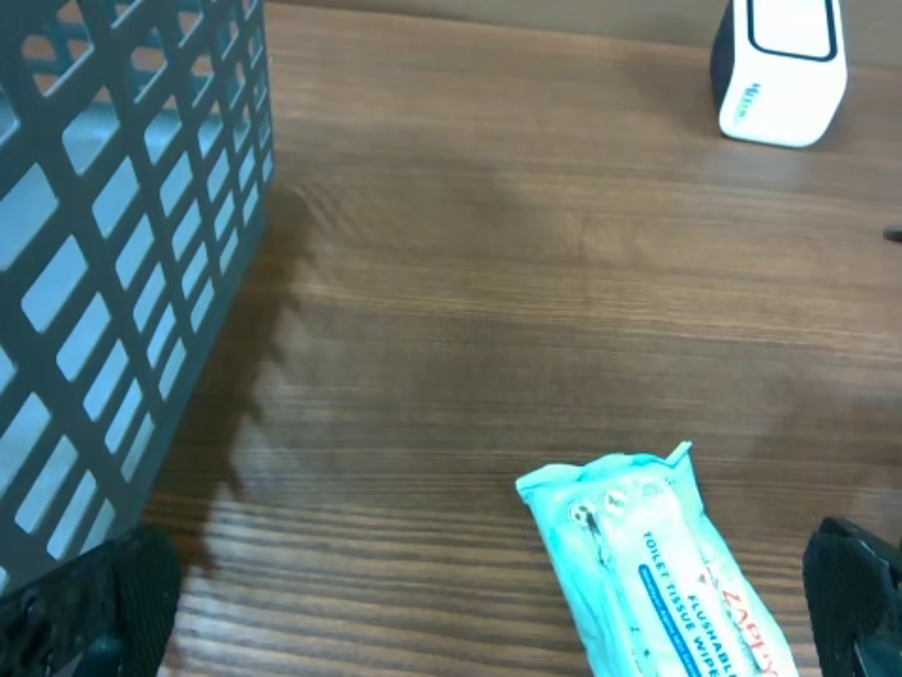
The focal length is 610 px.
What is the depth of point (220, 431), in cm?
29.3
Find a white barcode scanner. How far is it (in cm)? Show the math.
Location: (778, 62)
Edges: (711, 73), (846, 73)
Size in pixels = 846 - 711 = 135 px
Real size ≈ 10.2 cm
Depth = focal length * real size / size in pixels = 610 * 10.2 / 135 = 46.1 cm
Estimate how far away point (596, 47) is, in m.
0.579
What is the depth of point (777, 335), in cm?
37.0
